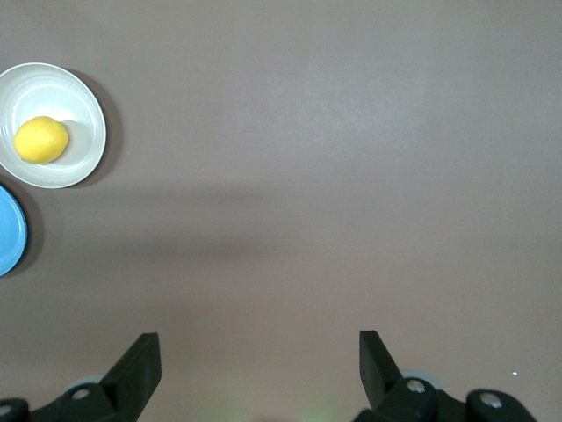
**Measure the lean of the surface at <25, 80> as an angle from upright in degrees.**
~64°

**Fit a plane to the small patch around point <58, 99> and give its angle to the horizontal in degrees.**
~3°

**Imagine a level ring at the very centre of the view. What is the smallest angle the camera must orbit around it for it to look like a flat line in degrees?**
~80°

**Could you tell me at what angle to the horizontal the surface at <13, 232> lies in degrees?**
~11°

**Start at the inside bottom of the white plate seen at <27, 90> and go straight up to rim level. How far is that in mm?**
~16 millimeters

